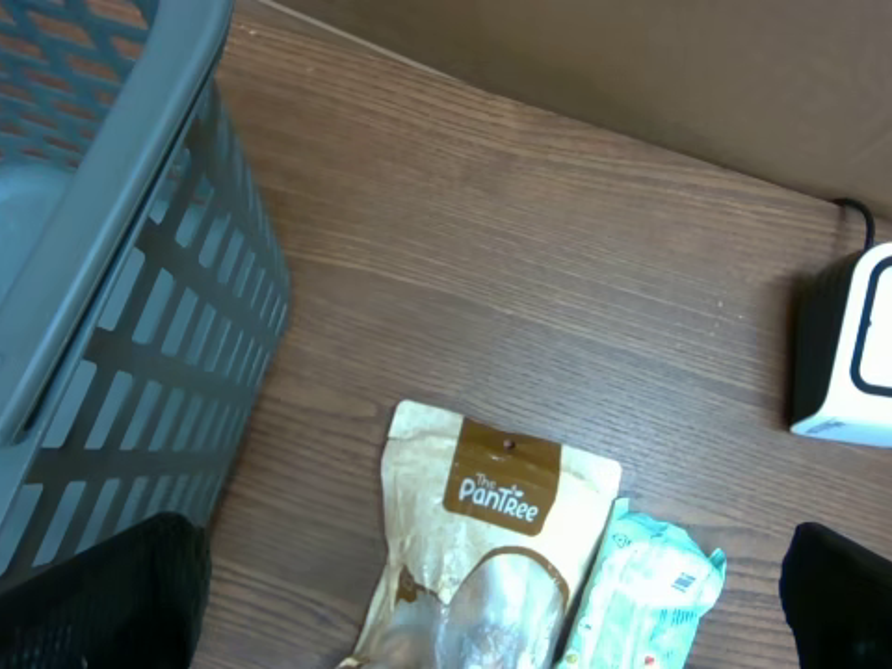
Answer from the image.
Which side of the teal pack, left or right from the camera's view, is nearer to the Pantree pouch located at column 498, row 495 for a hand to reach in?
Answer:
Left
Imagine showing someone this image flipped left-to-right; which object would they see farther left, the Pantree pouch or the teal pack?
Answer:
The teal pack
